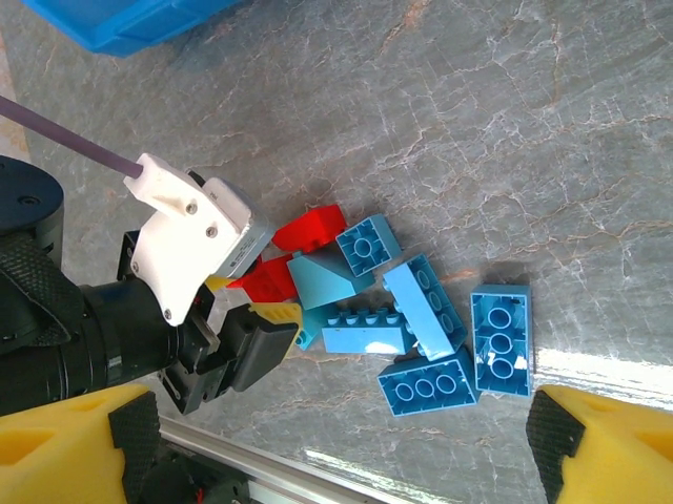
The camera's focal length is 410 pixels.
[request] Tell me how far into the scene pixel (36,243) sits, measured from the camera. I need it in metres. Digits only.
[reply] 0.147
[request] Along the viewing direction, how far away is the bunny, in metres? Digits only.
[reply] Not visible.
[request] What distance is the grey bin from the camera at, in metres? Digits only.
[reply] Grey bin not visible.
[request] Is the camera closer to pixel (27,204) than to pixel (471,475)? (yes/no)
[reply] Yes.
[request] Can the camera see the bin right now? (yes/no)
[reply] Yes.
